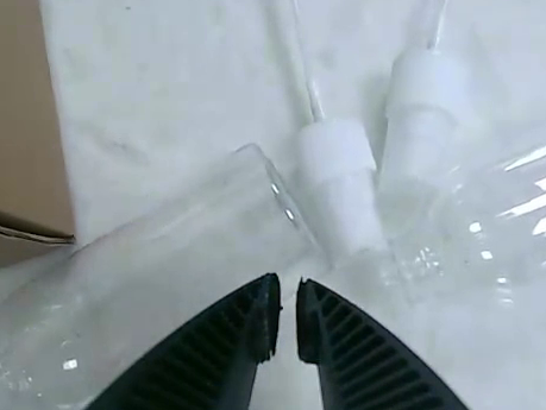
closest between the spot at pixel [333, 315] and the spot at pixel [89, 80]: the spot at pixel [333, 315]
d(the spot at pixel [233, 257], the spot at pixel [154, 71]): 8.1 centimeters
straight-line distance the spot at pixel [333, 315] to the spot at pixel [462, 240]: 7.0 centimeters
estimated depth of the spot at pixel [154, 71]: 21.5 centimeters
farther from camera (the spot at pixel [501, 220] vs the spot at pixel [125, 401]): the spot at pixel [501, 220]
depth reading for the spot at pixel [233, 257]: 18.7 centimeters
depth at the spot at pixel [462, 240]: 17.1 centimeters
